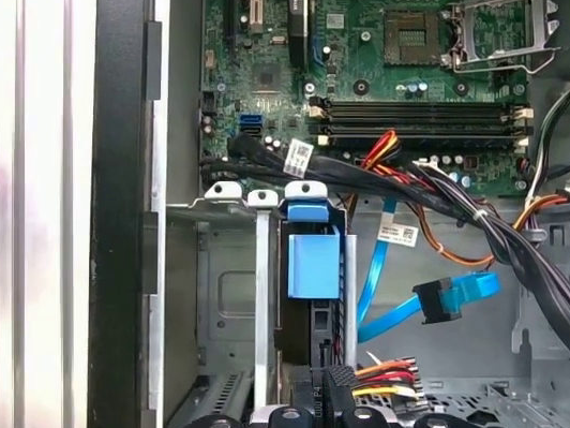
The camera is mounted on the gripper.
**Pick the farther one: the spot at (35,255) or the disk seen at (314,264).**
The spot at (35,255) is the farther one.

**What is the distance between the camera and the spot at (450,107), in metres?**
Looks like 0.310 metres.

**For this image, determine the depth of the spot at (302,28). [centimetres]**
Close to 25.6 centimetres.

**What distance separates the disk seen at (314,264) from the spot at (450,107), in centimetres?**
20.0 centimetres

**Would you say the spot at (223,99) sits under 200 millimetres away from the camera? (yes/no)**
No.

